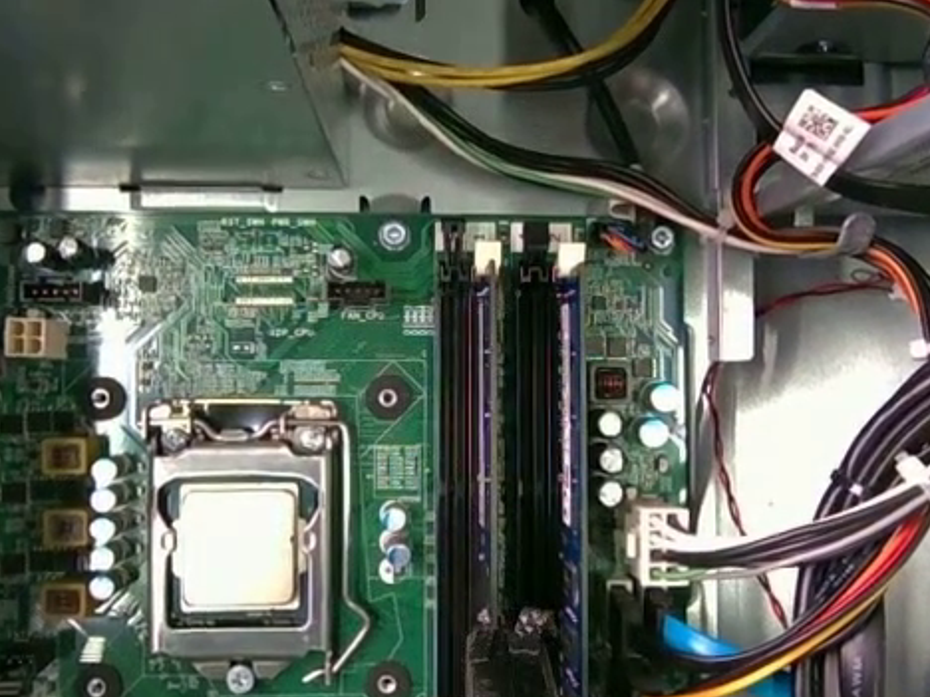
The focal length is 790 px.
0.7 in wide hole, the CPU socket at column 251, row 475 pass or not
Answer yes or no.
no
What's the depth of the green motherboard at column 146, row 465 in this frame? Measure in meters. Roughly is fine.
0.20 m
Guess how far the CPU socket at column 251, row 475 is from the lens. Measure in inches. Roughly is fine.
8 in
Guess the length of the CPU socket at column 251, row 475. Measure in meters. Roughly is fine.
0.07 m
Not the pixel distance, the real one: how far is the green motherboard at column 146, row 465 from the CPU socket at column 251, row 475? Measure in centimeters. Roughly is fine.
3 cm
